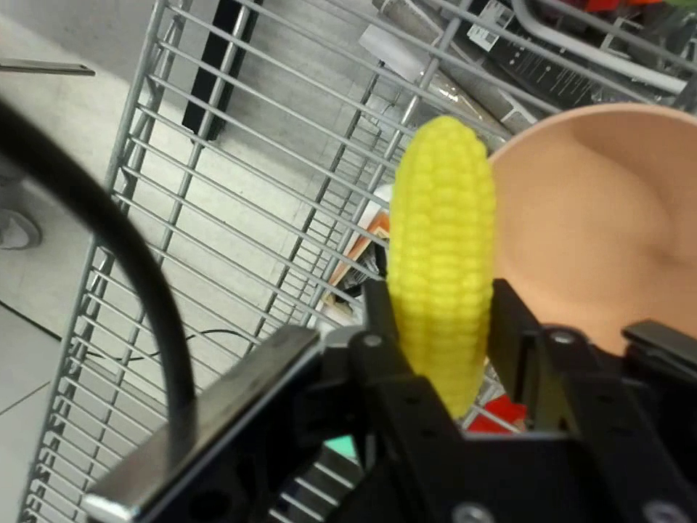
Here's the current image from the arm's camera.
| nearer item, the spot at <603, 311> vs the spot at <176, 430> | The spot at <176, 430> |
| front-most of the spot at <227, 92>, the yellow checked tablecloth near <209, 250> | No yellow checked tablecloth in view |
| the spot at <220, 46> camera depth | 97cm |
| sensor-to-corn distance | 15cm |
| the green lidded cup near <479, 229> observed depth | Not in this picture |
